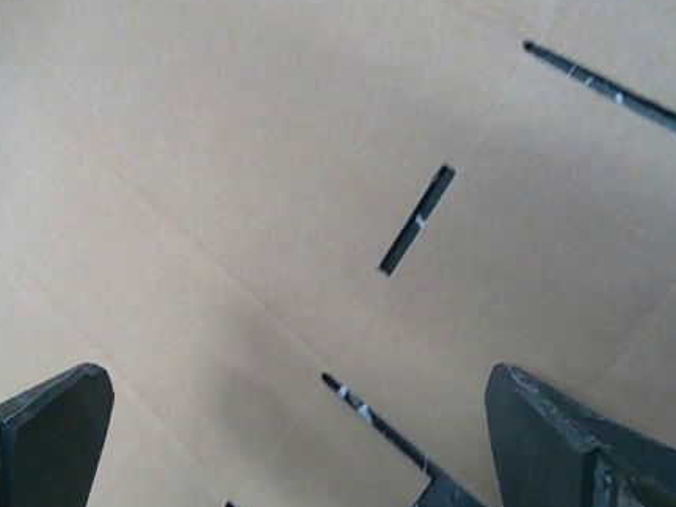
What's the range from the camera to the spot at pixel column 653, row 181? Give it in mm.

~144 millimeters

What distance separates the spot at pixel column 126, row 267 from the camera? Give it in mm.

~212 millimeters

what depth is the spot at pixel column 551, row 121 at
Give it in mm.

~155 millimeters

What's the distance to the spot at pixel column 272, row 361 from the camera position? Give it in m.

~0.185 meters

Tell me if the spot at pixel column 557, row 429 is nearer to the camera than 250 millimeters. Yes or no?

Yes

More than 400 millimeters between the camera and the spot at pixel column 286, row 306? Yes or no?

No

